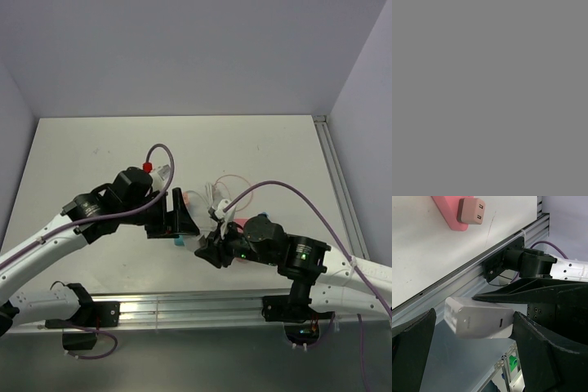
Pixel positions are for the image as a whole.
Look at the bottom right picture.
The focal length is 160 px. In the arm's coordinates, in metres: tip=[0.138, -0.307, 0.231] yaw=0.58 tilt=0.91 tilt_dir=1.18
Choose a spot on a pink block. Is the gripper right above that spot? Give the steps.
Pink block: pixel (449, 213)
Where the gripper would land: (474, 314)
Error right in the picture ≈ 0.112 m (measured parallel to the ground, though from here the point appears left of the landing spot)
Error up in the picture ≈ 0.095 m
Picture right, in the arm's axes = (cos(yaw), sin(yaw)) = (cos(0.58), sin(0.58)) = (0.836, 0.548)
Picture up, in the arm's axes = (-sin(yaw), cos(yaw)) = (-0.548, 0.836)
Move = error right * picture right + error up * picture up = 0.112 * (0.836, 0.548) + 0.095 * (-0.548, 0.836) = (0.042, 0.141) m
Goal = tip + move = (0.138, -0.307) + (0.042, 0.141) = (0.180, -0.166) m
Length of the move = sqrt(0.042^2 + 0.141^2) = 0.147 m
Lined up (within 0.02 m)? 0.147 >= 0.02, so no
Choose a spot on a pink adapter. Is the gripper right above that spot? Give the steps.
Pink adapter: pixel (470, 210)
Where the gripper would land: (474, 314)
Error right in the picture ≈ 0.130 m (measured parallel to the ground, though from here the point appears left of the landing spot)
Error up in the picture ≈ 0.100 m
Picture right, in the arm's axes = (cos(yaw), sin(yaw)) = (cos(0.58), sin(0.58)) = (0.836, 0.548)
Picture up, in the arm's axes = (-sin(yaw), cos(yaw)) = (-0.548, 0.836)
Move = error right * picture right + error up * picture up = 0.130 * (0.836, 0.548) + 0.100 * (-0.548, 0.836) = (0.054, 0.155) m
Goal = tip + move = (0.138, -0.307) + (0.054, 0.155) = (0.192, -0.152) m
Length of the move = sqrt(0.054^2 + 0.155^2) = 0.164 m
Lined up (within 0.02 m)? 0.164 >= 0.02, so no
